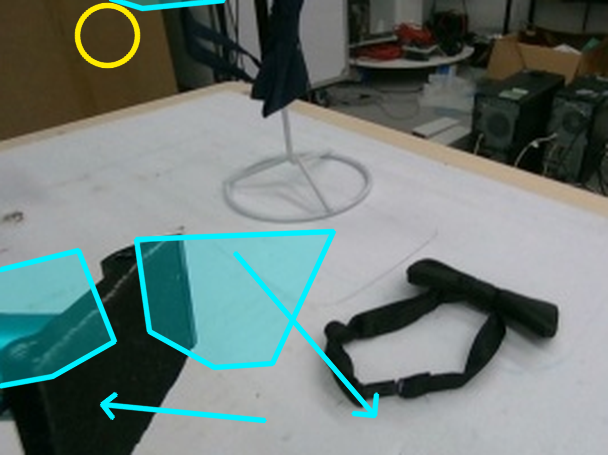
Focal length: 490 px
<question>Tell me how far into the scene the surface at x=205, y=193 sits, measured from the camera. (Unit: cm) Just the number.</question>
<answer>47.5</answer>
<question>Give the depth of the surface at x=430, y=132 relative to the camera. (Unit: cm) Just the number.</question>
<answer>183.3</answer>
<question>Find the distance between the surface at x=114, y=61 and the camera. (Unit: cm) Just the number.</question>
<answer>200.4</answer>
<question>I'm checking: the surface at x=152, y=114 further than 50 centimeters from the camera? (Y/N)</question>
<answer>Y</answer>
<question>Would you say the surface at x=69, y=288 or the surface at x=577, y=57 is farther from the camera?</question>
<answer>surface at x=577, y=57</answer>
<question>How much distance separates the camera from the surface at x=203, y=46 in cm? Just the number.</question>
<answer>34.6</answer>
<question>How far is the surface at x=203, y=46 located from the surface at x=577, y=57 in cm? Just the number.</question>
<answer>233.6</answer>
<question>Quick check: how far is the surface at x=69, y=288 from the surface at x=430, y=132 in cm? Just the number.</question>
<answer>165.0</answer>
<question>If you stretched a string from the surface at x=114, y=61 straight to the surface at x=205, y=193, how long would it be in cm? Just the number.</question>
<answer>176.1</answer>
